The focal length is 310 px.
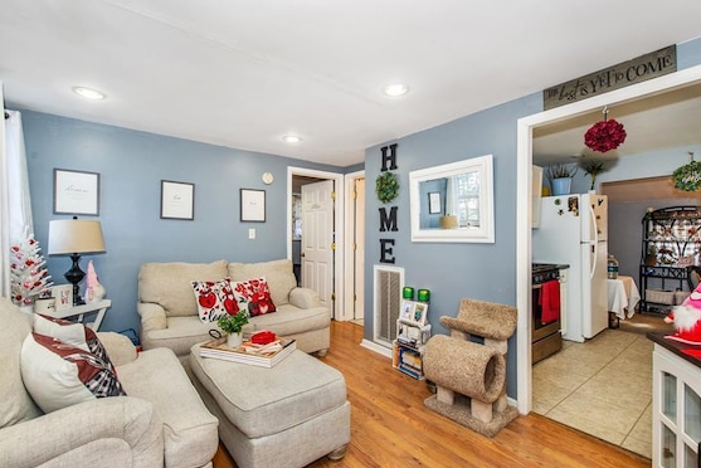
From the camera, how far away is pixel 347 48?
66.5 inches

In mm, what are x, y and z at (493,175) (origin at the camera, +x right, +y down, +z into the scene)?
(1103, -448, 2441)

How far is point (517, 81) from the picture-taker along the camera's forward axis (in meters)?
2.06

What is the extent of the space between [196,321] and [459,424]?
7.26 ft

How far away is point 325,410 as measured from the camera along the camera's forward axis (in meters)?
1.64

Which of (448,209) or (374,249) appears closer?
(448,209)

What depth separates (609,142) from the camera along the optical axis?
196 cm

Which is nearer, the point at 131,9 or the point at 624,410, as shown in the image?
the point at 131,9

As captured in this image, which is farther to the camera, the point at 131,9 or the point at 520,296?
the point at 520,296

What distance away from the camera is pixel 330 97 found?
89.8 inches

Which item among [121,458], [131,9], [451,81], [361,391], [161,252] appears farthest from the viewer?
[161,252]

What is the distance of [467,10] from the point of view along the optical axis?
141 cm

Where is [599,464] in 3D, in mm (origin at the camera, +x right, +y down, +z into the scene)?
(1362, 1266, 1720)

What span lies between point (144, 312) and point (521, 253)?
300cm

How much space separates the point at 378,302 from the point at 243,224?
1.81 meters

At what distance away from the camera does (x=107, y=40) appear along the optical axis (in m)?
1.61

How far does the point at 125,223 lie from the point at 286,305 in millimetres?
1745

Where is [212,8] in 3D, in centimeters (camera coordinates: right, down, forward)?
(-61, -99, 138)

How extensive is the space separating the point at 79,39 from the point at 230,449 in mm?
2269

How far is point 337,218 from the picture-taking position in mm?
4400

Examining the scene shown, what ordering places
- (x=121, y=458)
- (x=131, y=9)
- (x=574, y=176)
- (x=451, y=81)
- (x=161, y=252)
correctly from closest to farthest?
(x=121, y=458) → (x=131, y=9) → (x=451, y=81) → (x=161, y=252) → (x=574, y=176)

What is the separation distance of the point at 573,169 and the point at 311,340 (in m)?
4.21

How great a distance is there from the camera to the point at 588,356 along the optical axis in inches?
127
